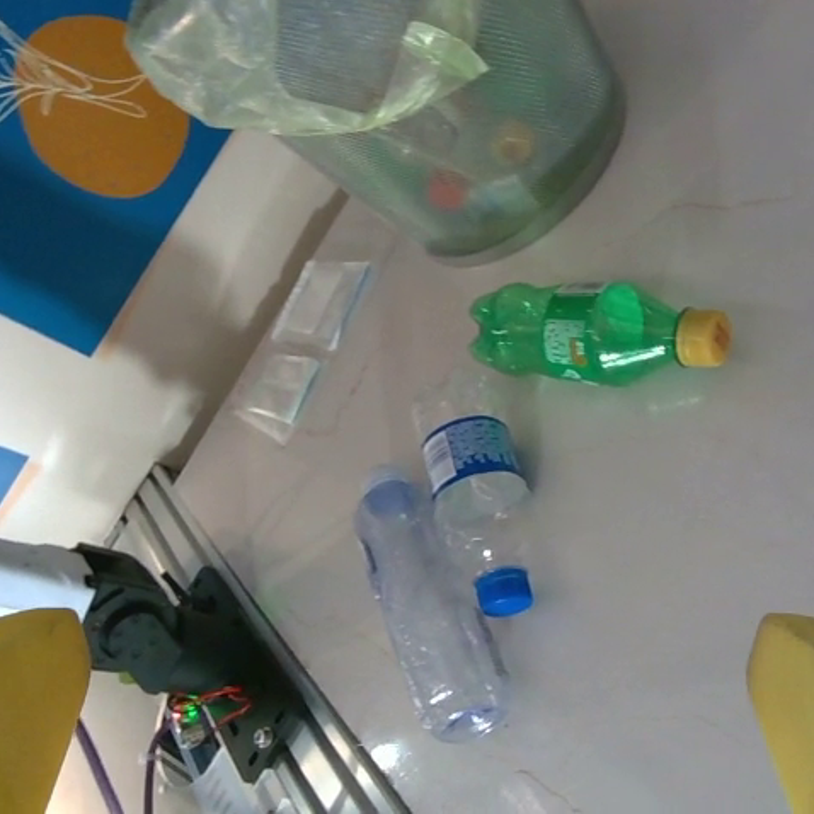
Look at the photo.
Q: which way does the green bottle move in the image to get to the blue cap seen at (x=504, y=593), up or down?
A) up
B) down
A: B)
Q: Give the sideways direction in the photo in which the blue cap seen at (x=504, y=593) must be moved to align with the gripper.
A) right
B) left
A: B)
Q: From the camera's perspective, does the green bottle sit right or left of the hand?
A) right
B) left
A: A)
